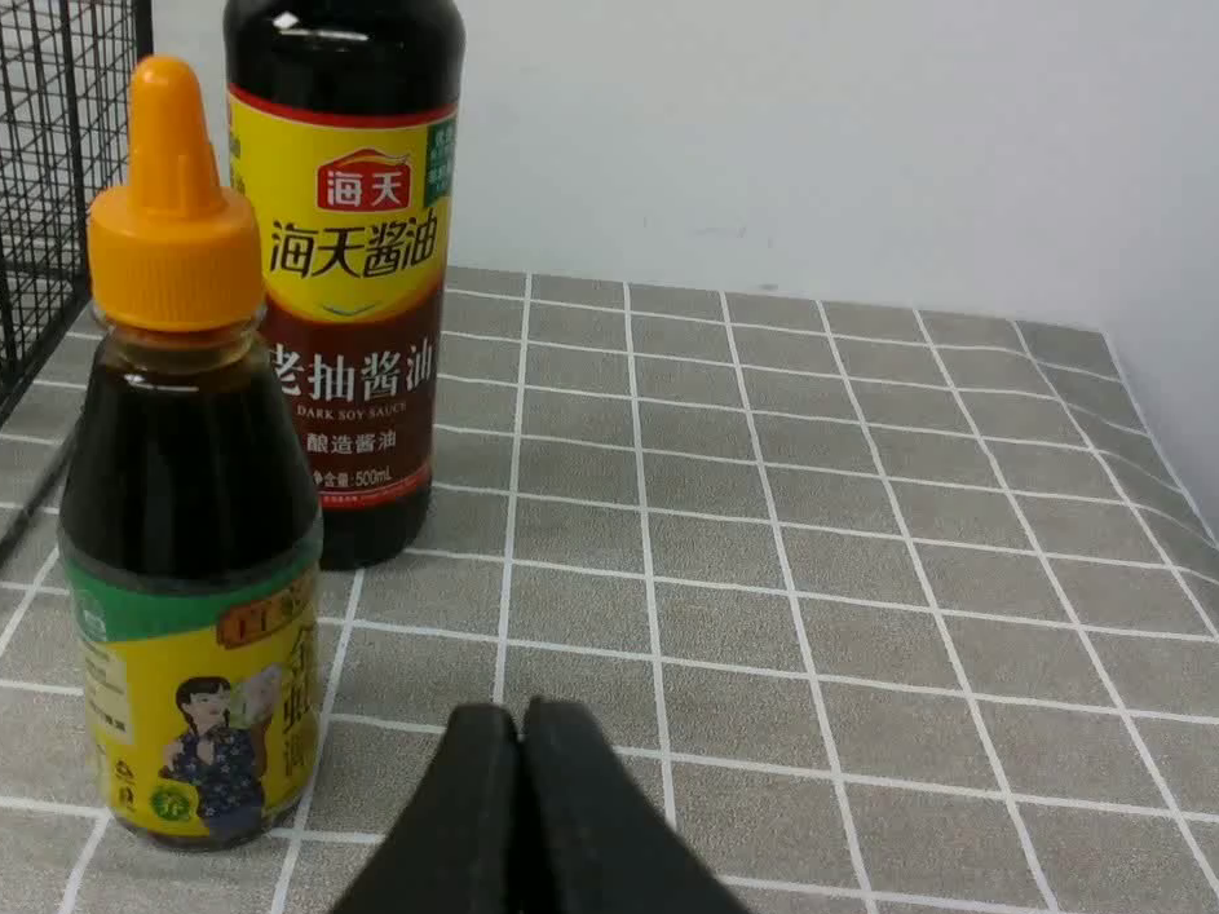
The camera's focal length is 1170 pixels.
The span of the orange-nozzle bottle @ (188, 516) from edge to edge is 2 inches.
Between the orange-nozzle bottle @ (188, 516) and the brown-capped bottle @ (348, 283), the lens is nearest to the orange-nozzle bottle.
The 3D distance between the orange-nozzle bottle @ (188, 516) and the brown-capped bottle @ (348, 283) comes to 4 inches.
